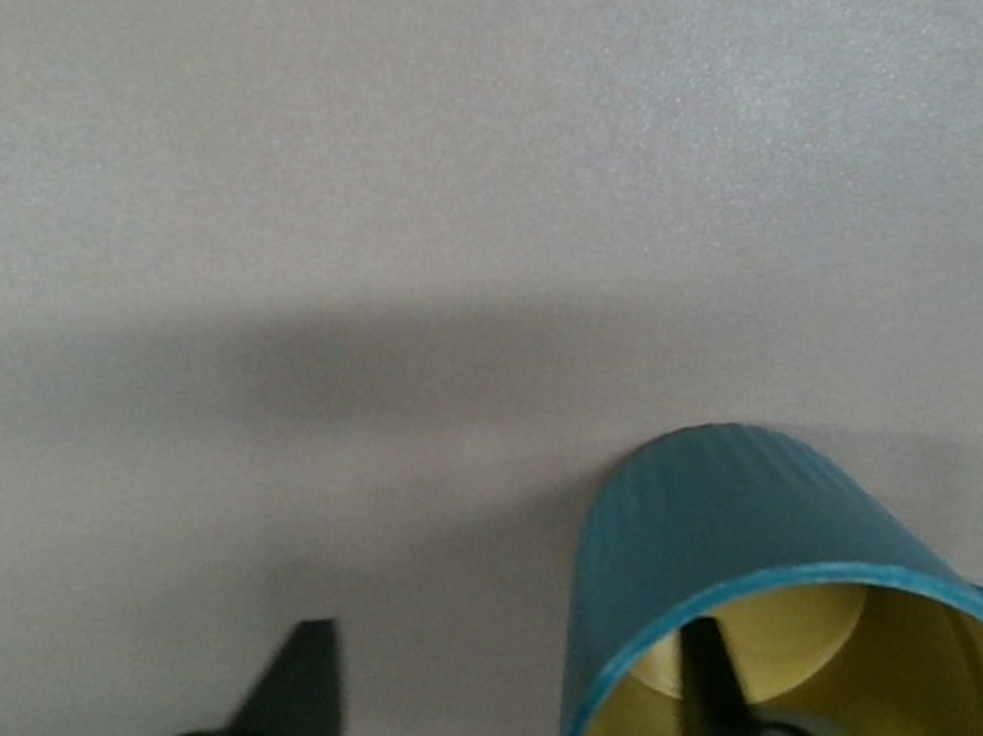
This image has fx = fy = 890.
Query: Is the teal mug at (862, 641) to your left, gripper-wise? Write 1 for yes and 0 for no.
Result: 0
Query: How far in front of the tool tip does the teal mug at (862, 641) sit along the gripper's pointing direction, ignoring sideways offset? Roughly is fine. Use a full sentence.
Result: The fingertips would draw even with the teal mug at (862, 641) after a forward move of 4 cm.
